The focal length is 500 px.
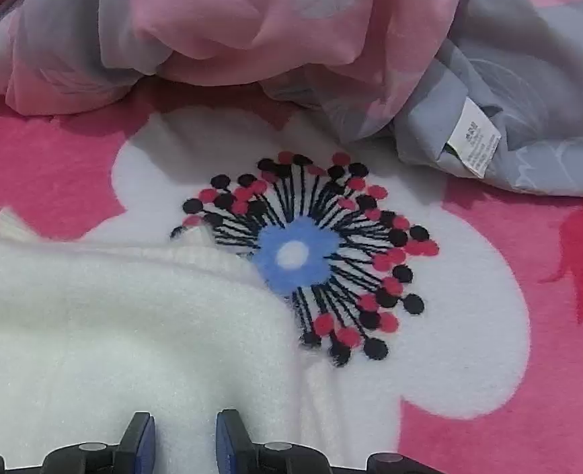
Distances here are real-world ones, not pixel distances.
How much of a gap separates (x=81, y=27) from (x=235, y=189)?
4.70 inches

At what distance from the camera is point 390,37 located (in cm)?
20.8

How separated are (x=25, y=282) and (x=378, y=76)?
6.99 inches

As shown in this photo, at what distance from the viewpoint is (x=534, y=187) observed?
25.9 centimetres

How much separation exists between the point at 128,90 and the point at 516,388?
28.1 cm

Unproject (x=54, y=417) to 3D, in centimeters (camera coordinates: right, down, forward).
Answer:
(-7.2, 5.5, 13.3)

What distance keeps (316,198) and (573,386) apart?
0.524 ft

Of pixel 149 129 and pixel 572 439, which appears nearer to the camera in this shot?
pixel 572 439

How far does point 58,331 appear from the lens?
15.7 cm

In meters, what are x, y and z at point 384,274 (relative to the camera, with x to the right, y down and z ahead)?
(0.044, 0.017, 0.234)

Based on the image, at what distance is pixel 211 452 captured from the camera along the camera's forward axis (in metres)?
0.13

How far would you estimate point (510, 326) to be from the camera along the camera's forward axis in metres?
0.22

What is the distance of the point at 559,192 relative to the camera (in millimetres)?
262

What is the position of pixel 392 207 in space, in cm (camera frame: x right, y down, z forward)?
(5.3, -1.6, 25.8)

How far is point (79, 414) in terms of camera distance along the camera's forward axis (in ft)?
0.44

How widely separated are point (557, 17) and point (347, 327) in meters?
0.21

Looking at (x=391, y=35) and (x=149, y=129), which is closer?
(x=391, y=35)

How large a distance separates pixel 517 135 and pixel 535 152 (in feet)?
0.05

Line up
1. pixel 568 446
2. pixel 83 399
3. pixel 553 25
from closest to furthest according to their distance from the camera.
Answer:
pixel 83 399
pixel 568 446
pixel 553 25

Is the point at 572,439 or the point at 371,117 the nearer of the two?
the point at 572,439

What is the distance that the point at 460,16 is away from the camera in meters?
0.24

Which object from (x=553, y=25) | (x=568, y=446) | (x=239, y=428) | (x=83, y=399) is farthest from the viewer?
(x=553, y=25)

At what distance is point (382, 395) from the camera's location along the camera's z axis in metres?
0.20
